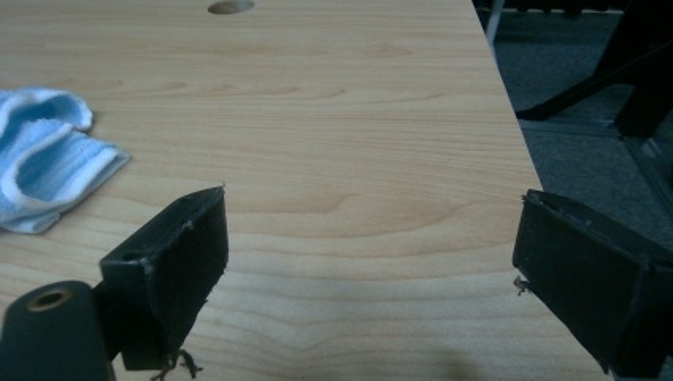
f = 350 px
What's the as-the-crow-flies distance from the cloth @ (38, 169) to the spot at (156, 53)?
15.7 cm
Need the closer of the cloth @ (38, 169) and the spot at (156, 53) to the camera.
The cloth @ (38, 169)
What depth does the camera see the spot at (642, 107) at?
105.8 cm
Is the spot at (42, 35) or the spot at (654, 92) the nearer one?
The spot at (42, 35)
